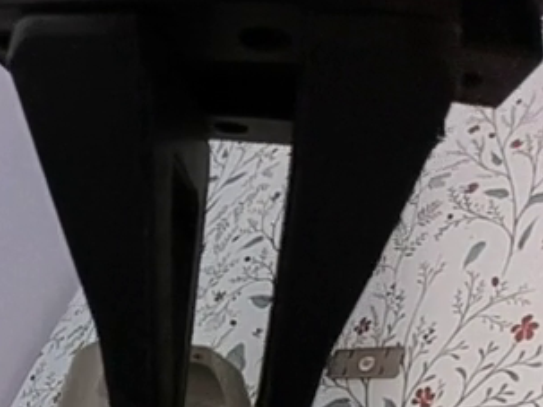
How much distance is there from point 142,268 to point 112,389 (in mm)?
20

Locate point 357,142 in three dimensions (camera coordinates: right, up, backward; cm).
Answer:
(1.1, 0.8, -8.0)

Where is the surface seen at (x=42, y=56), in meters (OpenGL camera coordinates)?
(-0.030, 0.021, -0.078)

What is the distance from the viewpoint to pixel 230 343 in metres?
0.501

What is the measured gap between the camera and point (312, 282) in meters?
0.084

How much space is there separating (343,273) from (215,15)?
3.9 centimetres

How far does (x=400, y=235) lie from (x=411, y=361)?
0.128m

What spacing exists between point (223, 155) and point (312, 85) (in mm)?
755

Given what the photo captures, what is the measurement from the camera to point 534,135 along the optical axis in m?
0.469

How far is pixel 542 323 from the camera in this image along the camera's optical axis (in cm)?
33.6

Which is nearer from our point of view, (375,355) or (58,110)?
(58,110)

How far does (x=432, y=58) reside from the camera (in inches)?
3.06

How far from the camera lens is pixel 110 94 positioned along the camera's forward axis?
0.259ft

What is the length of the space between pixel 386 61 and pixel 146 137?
1.31 inches

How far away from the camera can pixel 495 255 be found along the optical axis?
0.401 m

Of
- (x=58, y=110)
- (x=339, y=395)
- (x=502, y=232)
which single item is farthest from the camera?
(x=502, y=232)

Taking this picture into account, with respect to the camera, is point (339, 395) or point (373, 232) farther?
point (339, 395)

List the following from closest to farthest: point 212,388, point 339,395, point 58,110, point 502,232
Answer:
point 58,110 → point 212,388 → point 339,395 → point 502,232

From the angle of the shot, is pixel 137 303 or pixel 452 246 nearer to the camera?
pixel 137 303

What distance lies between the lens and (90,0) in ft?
0.259

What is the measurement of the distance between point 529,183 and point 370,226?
0.392 meters

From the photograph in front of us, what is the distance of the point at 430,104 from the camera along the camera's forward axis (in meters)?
0.079

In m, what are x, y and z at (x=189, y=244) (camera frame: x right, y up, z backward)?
(-0.016, -0.008, -0.119)
